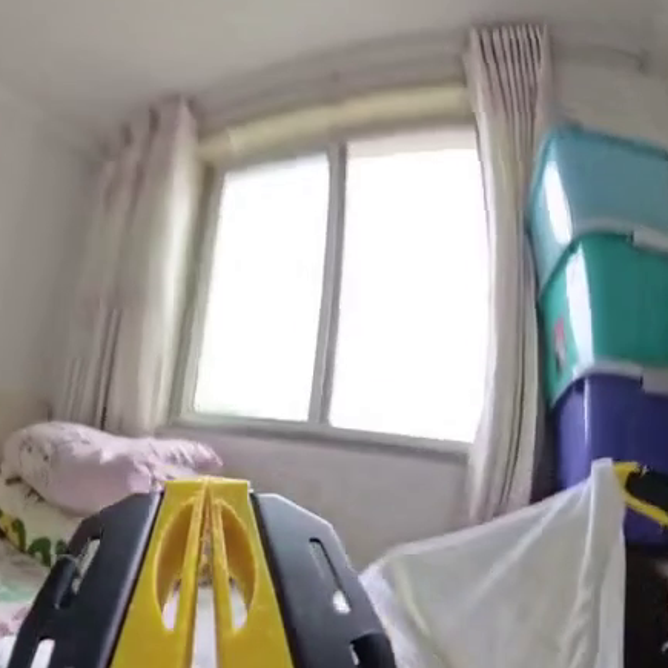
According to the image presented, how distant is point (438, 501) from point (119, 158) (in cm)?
265.3

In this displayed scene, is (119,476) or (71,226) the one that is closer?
(119,476)

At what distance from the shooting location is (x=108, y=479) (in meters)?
1.14

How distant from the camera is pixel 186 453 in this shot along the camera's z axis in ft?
4.56

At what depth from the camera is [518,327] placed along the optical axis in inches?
55.49

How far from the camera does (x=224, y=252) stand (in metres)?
2.45

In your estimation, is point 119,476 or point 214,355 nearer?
point 119,476

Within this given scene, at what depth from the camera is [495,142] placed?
5.446 ft

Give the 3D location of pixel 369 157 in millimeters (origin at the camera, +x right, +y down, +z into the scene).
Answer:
(222, -942, 2320)

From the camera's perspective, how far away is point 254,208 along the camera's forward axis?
8.101 ft

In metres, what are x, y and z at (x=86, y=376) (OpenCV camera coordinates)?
(-1.287, 0.173, 2.024)

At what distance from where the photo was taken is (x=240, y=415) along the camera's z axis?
6.567ft

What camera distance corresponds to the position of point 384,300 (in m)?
2.04

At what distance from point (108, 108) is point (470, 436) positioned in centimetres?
284.1

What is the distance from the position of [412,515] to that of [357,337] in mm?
841

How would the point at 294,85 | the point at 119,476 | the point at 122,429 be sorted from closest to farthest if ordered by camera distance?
1. the point at 119,476
2. the point at 122,429
3. the point at 294,85

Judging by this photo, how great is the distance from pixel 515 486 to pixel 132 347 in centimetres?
177.6

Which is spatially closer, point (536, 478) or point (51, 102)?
point (536, 478)

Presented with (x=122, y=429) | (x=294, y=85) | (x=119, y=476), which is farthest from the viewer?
(x=294, y=85)

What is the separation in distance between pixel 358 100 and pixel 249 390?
1613 mm

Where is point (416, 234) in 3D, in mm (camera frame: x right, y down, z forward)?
(398, -475, 2094)

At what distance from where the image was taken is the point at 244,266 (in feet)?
7.75

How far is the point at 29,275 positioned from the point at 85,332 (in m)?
0.60
